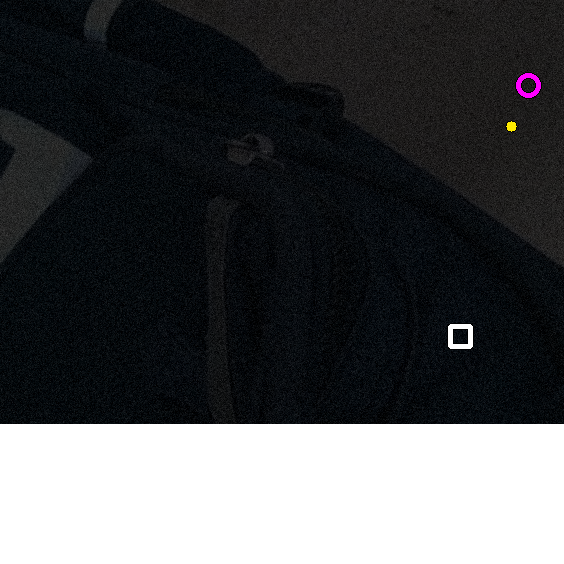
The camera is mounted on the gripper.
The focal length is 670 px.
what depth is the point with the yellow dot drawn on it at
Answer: around 13.8 inches
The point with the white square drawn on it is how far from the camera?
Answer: around 4.6 inches
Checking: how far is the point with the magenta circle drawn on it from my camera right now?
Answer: around 14.3 inches
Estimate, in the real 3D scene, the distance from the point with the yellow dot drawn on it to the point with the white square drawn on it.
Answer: around 10.2 inches
